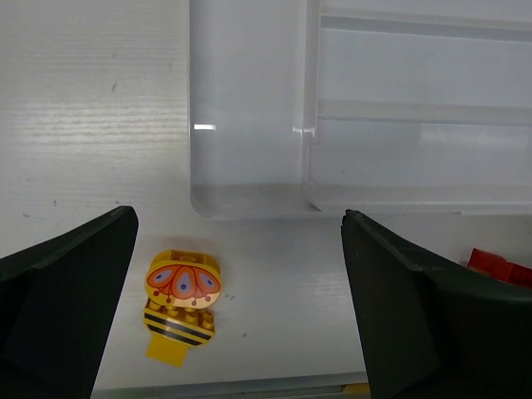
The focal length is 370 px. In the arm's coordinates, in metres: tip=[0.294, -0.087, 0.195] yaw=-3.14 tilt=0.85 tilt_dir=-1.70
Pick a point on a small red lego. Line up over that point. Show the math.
Small red lego: pixel (491, 265)
Going straight down, the gripper lands at: (212, 184)
Offset right in the image ≈ 0.262 m
Offset up in the image ≈ -0.075 m
Image right, in the arm's axes = (cos(yaw), sin(yaw)) = (cos(-3.14), sin(-3.14)) = (-1.000, -0.002)
Image up, in the arm's axes = (-sin(yaw), cos(yaw)) = (0.002, -1.000)
Move = offset right · image right + offset up · image up = 0.262 · (-1.000, -0.002) + (-0.075) · (0.002, -1.000) = (-0.262, 0.074) m
Goal = tip + move = (0.294, -0.087) + (-0.262, 0.074) = (0.032, -0.013) m
Distance to move = √((-0.262)² + 0.074²) = 0.272 m
Already lined up (within 0.02 m)? 0.272 ≥ 0.02, so no
